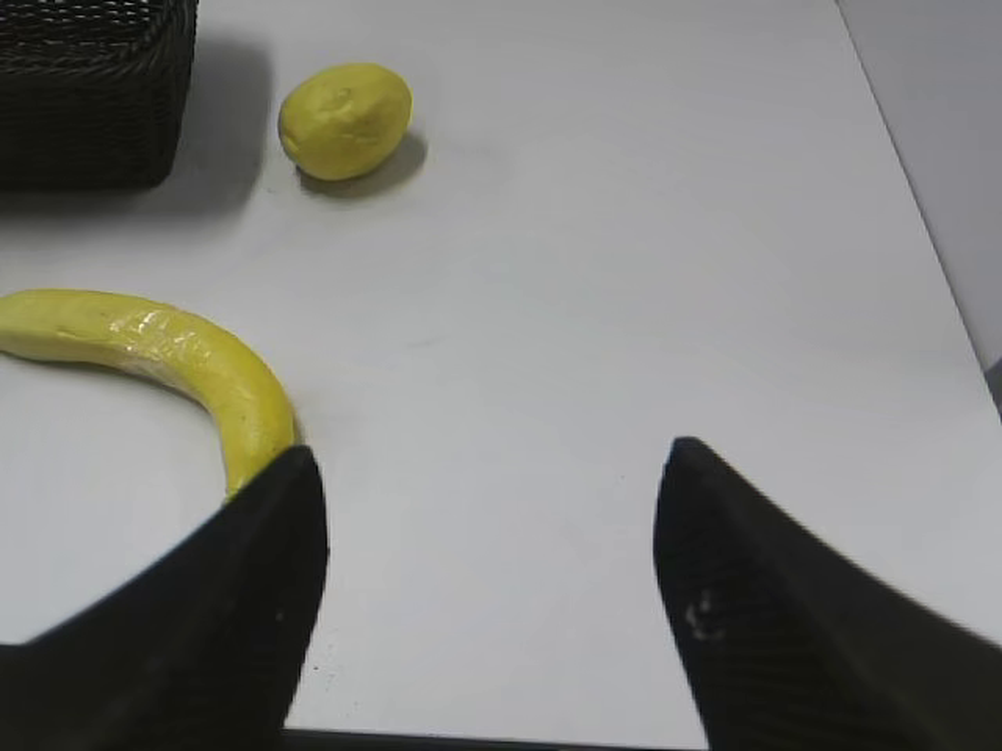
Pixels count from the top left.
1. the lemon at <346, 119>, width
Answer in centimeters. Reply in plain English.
The lemon at <346, 119> measures 8.2cm across.
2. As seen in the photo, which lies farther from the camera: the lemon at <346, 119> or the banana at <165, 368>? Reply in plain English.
Between the lemon at <346, 119> and the banana at <165, 368>, the object deeper in the scene is the lemon.
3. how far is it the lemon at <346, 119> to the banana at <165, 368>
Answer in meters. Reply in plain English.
Between the lemon at <346, 119> and the banana at <165, 368>, the distance is 0.188m.
